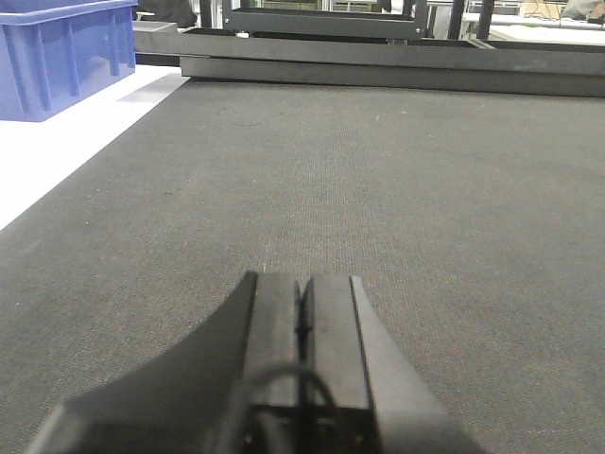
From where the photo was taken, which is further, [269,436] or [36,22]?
[36,22]

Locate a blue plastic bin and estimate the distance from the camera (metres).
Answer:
(60, 56), 0.810 metres

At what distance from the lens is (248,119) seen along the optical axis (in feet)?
2.444

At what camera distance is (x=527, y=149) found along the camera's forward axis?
653 millimetres

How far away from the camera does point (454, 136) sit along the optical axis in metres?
0.695

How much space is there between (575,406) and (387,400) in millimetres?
249

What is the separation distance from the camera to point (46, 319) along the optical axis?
1.021ft

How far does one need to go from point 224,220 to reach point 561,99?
0.803 meters

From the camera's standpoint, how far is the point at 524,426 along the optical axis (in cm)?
24.8

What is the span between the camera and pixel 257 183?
20.46 inches

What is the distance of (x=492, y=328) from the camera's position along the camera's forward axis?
31.5 centimetres

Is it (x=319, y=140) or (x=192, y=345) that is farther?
(x=319, y=140)

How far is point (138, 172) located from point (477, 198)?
38.3cm

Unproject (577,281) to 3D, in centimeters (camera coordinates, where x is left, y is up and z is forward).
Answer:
(-22.4, -5.9, 36.9)

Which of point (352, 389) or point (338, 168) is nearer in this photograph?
point (352, 389)

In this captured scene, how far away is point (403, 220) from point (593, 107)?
65.9cm

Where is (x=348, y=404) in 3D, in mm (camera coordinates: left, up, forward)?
(-9, -31, 74)

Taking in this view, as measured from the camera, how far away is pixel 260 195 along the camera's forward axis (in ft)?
1.620
